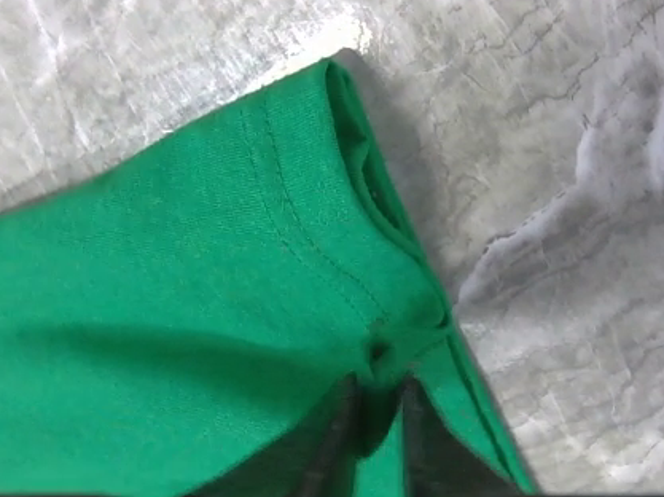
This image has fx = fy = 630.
For the green cloth seen at x=121, y=333, what's the left/right correction for the gripper, in inches? -> 3.0 inches left
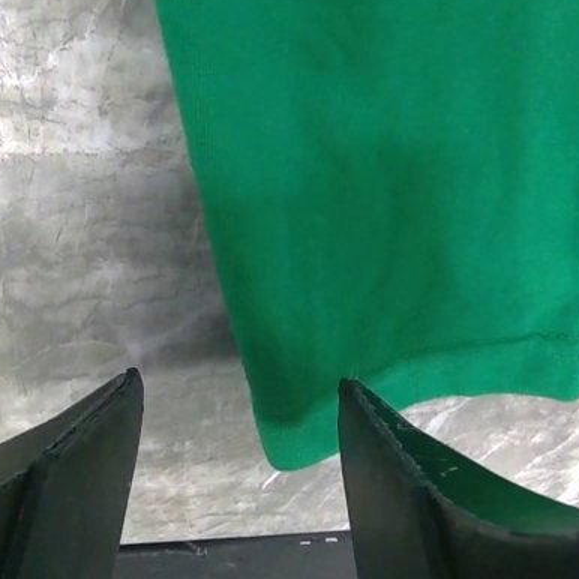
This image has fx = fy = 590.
For the green cloth seen at x=465, y=158, what's the left/right correction for the gripper, in inches? -> 2.1 inches right
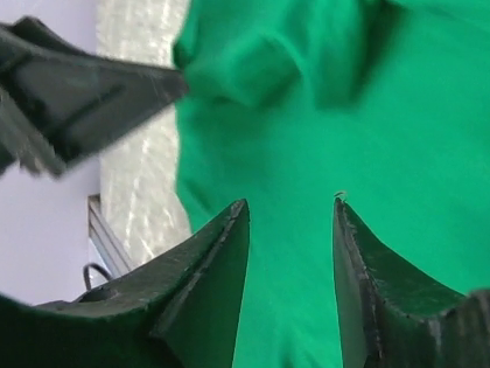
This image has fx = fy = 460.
For the green cloth seen at x=440, y=53, what's the left/right correction for the gripper, in inches? -> 2.4 inches right
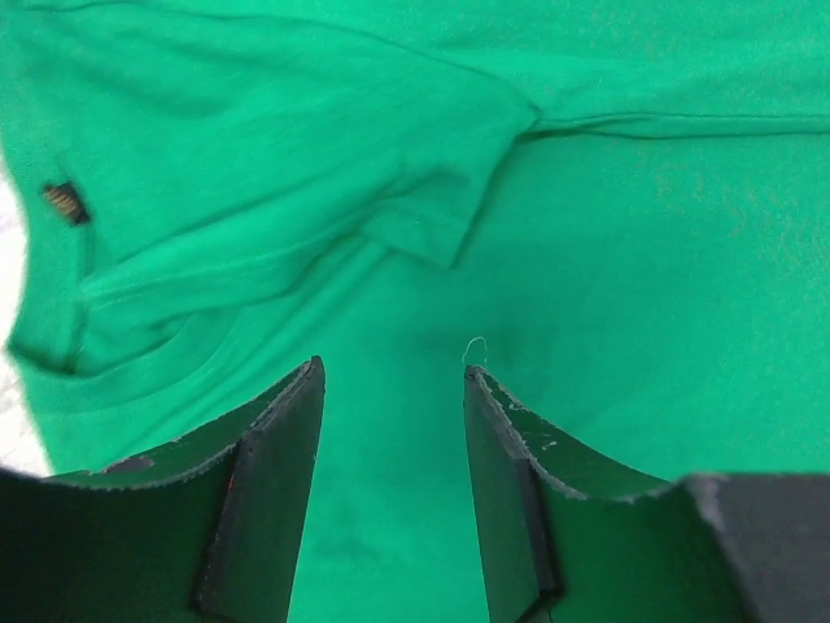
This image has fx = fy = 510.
For the small dark label seen at x=61, y=195, what's the left/right correction for the gripper, in inches? -> 5.4 inches left
